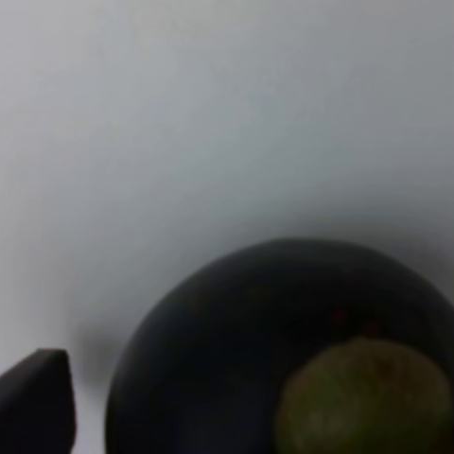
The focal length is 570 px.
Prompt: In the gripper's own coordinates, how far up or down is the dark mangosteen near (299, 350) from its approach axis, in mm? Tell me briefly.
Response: That's 23 mm up, gripper frame.

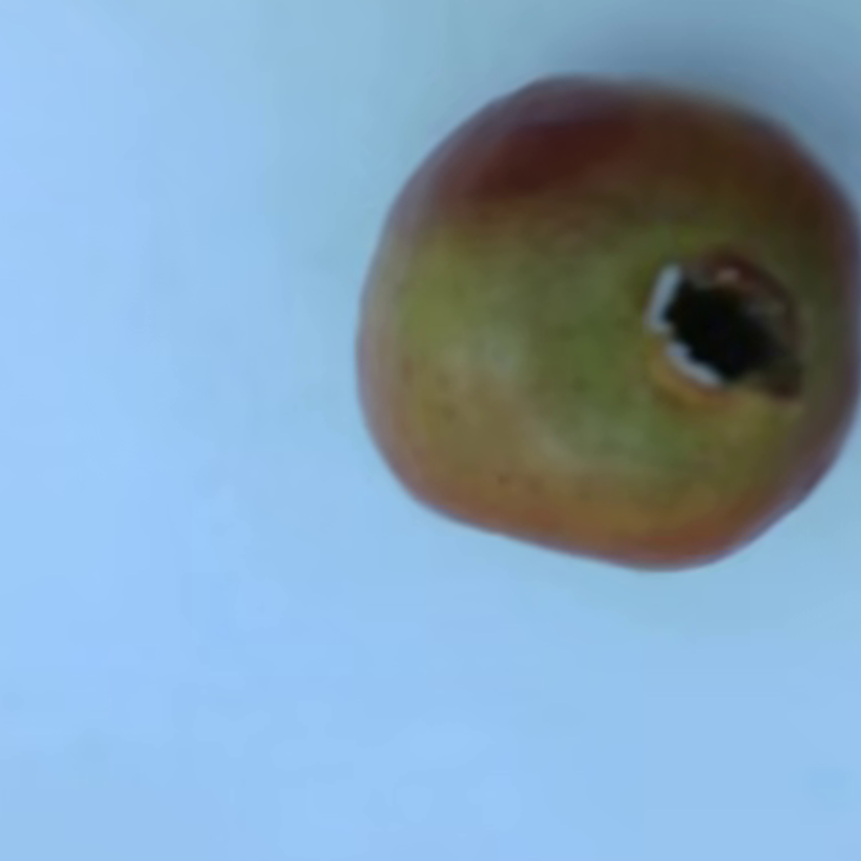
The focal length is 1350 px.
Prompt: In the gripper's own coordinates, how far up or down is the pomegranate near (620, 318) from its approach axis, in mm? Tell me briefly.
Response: That's 24 mm up, gripper frame.

